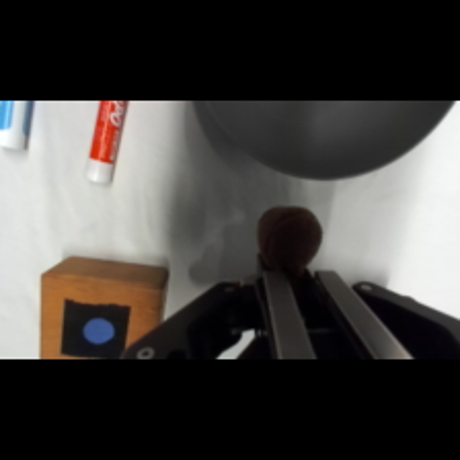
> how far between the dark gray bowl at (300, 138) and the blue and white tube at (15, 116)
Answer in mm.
Roughly 211mm.
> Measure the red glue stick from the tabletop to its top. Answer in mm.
It stands 16mm high.
